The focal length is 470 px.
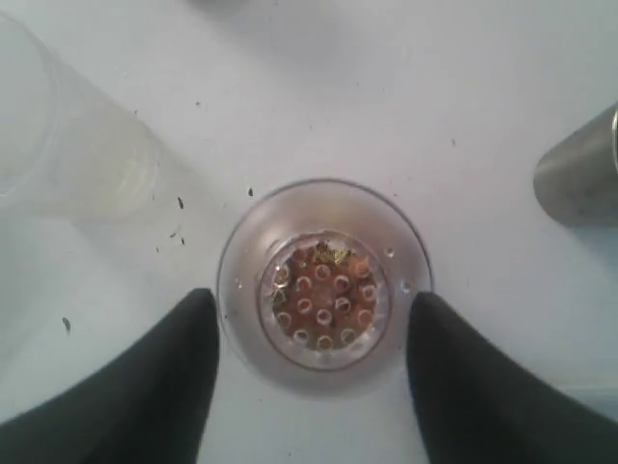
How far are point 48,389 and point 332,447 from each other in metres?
0.20

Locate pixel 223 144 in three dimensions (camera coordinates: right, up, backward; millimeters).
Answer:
(-63, 50, -355)

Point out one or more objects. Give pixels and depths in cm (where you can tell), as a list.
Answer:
- lid [323,300]
- frosted cup [71,145]
- steel cup [578,174]: 27.4 cm

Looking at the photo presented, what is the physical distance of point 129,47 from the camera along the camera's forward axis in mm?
371

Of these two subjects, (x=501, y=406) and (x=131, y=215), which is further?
(x=131, y=215)

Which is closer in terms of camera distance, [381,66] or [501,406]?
[501,406]

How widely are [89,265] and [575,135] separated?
1.103 feet

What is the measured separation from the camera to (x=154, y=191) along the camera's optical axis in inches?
13.90

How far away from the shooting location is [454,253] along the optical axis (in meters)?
0.33

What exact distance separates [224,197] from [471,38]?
0.711 feet

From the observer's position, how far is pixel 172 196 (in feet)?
1.15

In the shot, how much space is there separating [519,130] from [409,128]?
0.253ft

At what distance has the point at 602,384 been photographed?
31.3 centimetres

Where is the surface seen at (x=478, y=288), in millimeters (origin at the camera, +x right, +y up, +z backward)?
(117, -53, -329)

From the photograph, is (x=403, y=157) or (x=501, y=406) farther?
(x=403, y=157)

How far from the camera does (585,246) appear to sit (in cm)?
32.8

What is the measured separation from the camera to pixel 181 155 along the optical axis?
1.167ft

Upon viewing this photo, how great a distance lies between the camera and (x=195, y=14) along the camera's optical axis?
37.1 centimetres
